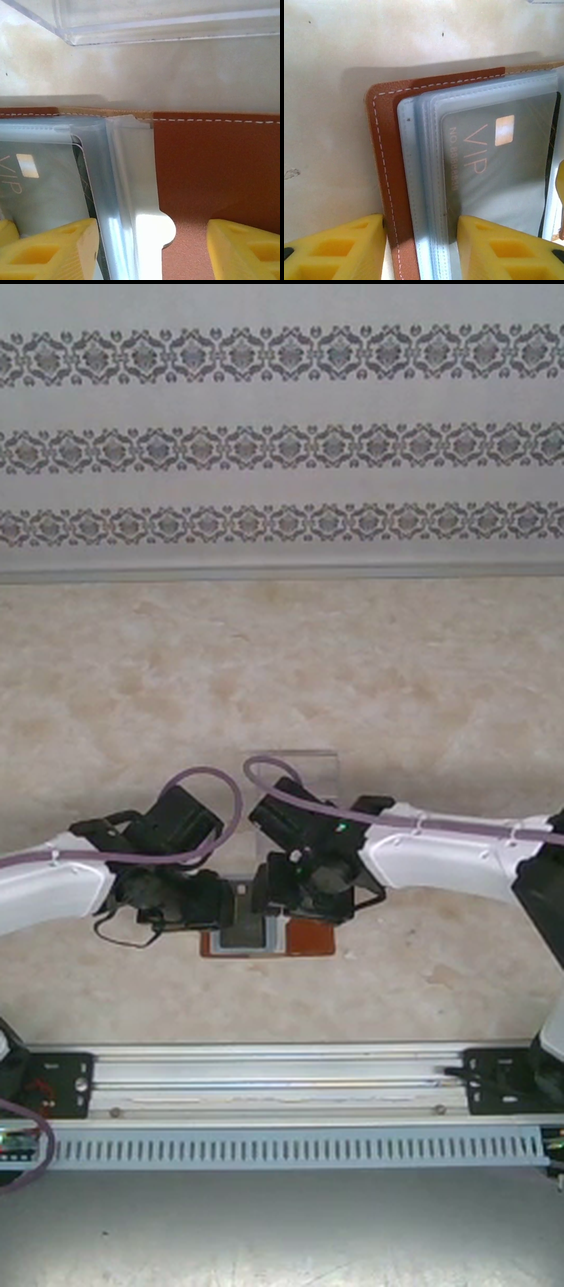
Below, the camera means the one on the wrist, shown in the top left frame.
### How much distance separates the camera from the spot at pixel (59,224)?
11 cm.

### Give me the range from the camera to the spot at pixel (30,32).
About 9 cm from the camera.

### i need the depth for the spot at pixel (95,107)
The depth is 9 cm.

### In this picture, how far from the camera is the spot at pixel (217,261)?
Roughly 8 cm from the viewpoint.

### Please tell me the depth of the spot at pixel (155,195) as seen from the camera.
It's roughly 10 cm from the lens.

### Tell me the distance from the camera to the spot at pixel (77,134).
8 cm or so.

